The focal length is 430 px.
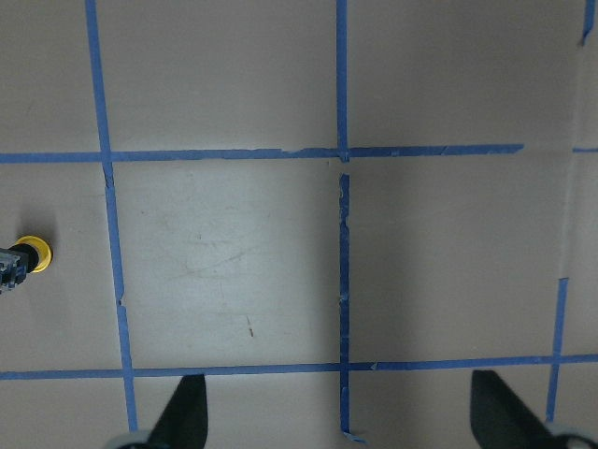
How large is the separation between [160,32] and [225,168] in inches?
5.66

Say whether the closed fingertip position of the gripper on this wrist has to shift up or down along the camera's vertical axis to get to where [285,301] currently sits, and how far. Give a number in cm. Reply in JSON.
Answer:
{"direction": "down", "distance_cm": 2.5}

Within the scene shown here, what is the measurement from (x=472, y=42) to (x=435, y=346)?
0.323 metres

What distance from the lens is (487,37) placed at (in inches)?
16.81

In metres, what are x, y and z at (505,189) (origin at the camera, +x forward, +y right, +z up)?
(0.456, 0.215, 0.039)

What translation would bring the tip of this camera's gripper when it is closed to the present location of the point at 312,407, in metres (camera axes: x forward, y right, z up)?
(0.338, 0.000, -0.151)

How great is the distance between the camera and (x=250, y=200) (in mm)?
452

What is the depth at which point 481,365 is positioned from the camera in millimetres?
494

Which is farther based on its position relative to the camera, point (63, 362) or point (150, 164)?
point (63, 362)

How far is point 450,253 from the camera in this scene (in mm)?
468

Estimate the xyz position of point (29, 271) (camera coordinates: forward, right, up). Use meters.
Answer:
(0.428, -0.269, -0.045)

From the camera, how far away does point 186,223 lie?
455 millimetres

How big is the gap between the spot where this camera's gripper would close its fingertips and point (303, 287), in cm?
31.1

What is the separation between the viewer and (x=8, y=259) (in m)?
0.394

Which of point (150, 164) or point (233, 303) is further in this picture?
point (233, 303)

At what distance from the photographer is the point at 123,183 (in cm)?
44.5

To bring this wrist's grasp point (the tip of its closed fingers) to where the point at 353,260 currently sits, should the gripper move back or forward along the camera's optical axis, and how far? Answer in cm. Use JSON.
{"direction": "forward", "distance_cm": 30.6}

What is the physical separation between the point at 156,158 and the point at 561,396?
20.77 inches

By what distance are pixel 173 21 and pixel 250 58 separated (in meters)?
0.081

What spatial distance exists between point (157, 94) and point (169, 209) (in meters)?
0.115

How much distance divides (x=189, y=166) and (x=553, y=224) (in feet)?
1.281

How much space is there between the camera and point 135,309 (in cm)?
47.1

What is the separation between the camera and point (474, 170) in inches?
17.76

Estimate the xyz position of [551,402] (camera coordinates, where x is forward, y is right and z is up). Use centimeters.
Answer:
(50.5, 29.2, -20.6)

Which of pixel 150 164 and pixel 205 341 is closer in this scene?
pixel 150 164
